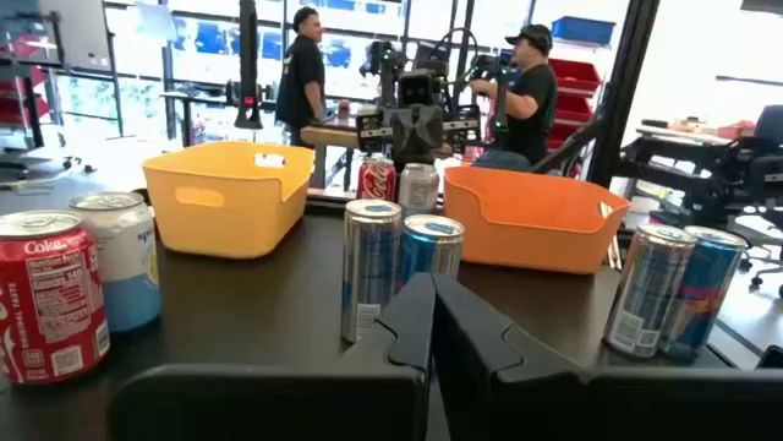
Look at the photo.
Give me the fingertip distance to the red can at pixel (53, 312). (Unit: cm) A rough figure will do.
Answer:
32 centimeters
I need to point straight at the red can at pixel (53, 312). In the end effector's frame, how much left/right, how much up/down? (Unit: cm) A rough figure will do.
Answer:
left: 26 centimeters, then down: 10 centimeters
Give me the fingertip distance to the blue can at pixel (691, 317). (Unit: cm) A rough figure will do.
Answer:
41 centimeters
